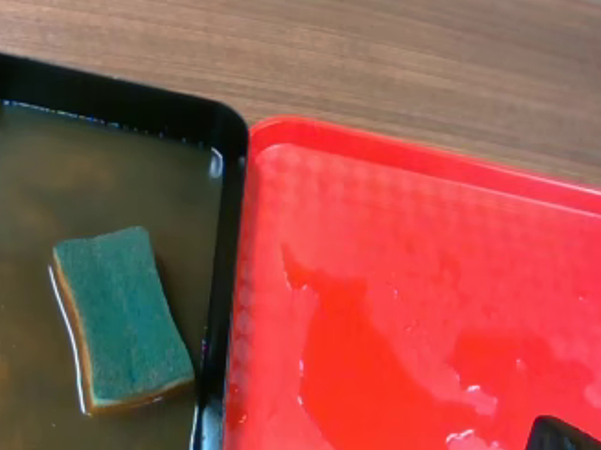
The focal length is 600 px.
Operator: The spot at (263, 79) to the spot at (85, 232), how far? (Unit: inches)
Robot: Roughly 7.7 in
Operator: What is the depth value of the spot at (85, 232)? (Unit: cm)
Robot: Roughly 35.0 cm
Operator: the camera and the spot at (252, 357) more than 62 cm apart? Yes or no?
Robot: No
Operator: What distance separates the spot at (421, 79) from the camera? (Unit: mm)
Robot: Roughly 528 mm
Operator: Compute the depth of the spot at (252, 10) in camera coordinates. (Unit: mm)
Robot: Roughly 506 mm
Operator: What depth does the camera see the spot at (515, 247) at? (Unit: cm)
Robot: Roughly 45.9 cm
